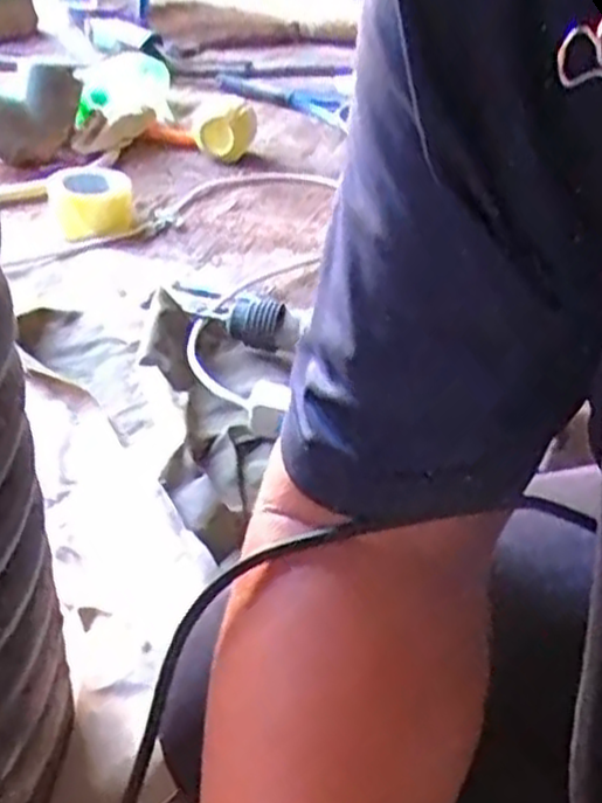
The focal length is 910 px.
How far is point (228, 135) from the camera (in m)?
1.33
